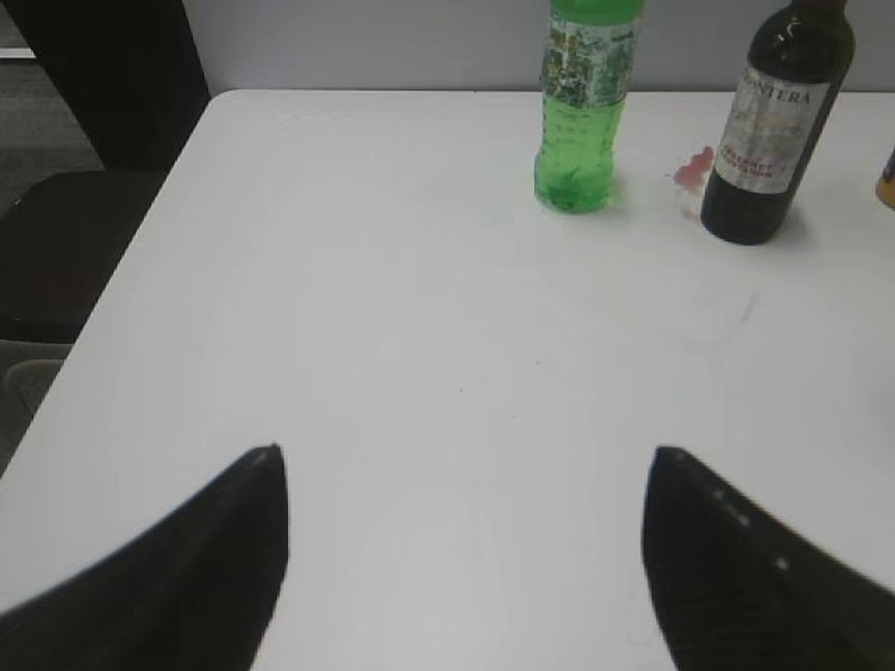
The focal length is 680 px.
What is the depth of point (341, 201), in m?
0.548
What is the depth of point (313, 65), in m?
0.651
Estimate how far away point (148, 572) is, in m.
0.079
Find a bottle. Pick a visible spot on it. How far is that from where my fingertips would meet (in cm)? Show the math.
Where the fingertips would meet: pixel (464, 500), depth ≈ 12.0 cm
Bottle: pixel (772, 127), depth ≈ 42.6 cm
Ahead = object depth - fingertip depth = 42.6 - 12.0 = 30.6 cm
Right of the fingertips ≈ 19.5 cm
Down from the fingertips ≈ -14.8 cm
Distance = √(ahead² + right² + down²) = √(30.6² + 19.5² + (-14.8)²) = 39.2 cm
